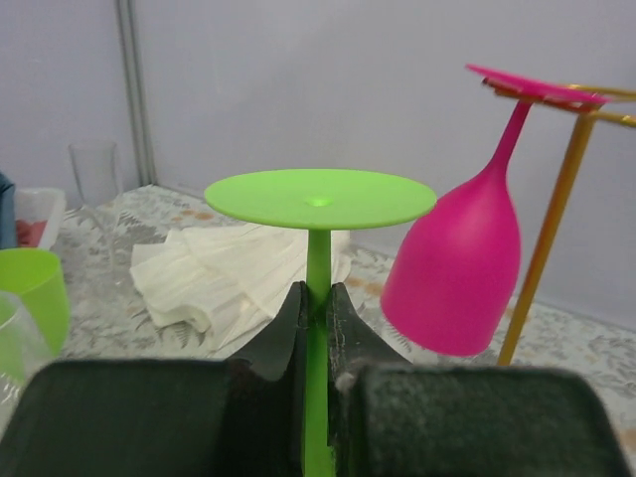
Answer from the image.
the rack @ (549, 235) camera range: 10.4 inches
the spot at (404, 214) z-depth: 4.2 inches
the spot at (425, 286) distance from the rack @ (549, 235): 3.9 inches
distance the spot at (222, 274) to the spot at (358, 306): 8.0 inches
